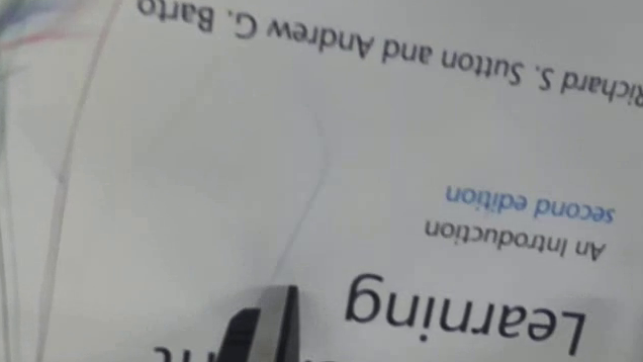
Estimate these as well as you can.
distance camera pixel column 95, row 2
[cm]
Around 13.8 cm

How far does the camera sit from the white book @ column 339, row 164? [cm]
Around 15.0 cm

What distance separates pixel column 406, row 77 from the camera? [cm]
Around 14.7 cm

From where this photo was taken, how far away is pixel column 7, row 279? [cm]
Around 14.9 cm

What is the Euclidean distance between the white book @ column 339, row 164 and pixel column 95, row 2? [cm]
Around 5.8 cm

